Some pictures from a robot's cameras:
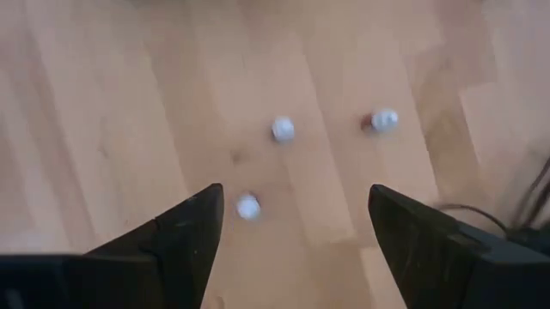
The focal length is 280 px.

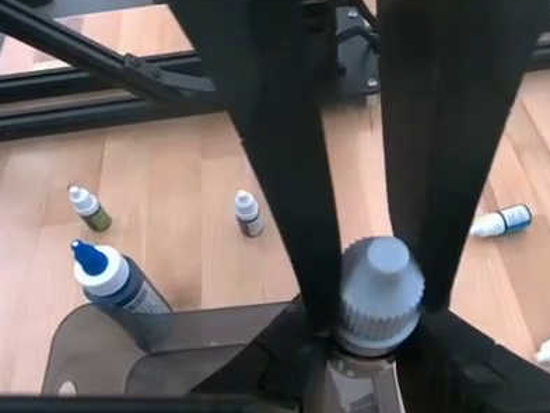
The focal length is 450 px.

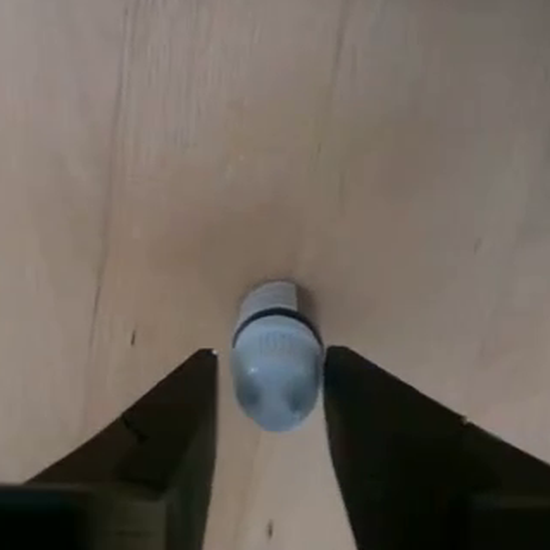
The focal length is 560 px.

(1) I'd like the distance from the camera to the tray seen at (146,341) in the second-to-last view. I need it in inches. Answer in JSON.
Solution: {"result_in": 12.5}
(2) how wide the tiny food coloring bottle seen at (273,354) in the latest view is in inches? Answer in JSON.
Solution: {"result_in": 0.7}
